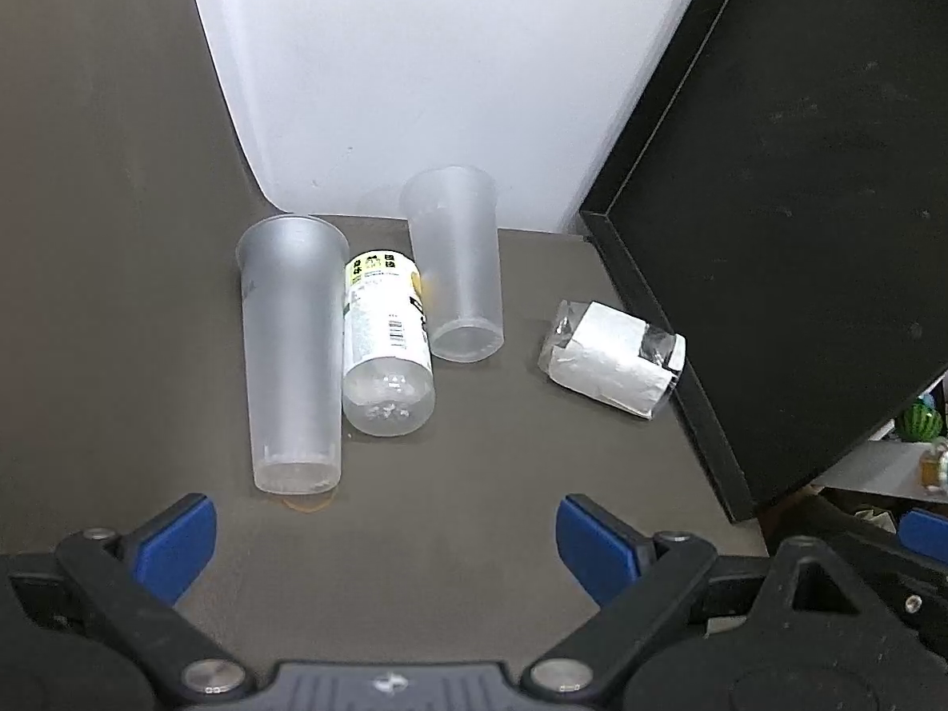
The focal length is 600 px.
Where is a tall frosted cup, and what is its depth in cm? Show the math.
Position in the image: (293, 351)
Edge pixels: (244, 355), (342, 355)
Span in pixels = 342 - 244 = 98 px
Real span ~ 6.3 cm
Depth = focal length * real span / span in pixels = 600 * 6.3 / 98 = 38.6 cm
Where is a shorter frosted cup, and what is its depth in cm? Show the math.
Position in the image: (459, 263)
Edge pixels: (418, 267), (499, 262)
Span in pixels = sqrt((499 - 418)**2 + (267 - 262)**2) = 81 px
Real span ~ 6.4 cm
Depth = focal length * real span / span in pixels = 600 * 6.4 / 81 = 47.4 cm
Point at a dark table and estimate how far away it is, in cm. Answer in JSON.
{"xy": [435, 571], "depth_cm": 34.6}
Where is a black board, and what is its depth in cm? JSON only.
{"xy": [819, 227], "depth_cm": 33.8}
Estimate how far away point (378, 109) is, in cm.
51.0
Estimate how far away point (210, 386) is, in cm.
36.5
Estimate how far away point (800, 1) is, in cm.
31.5
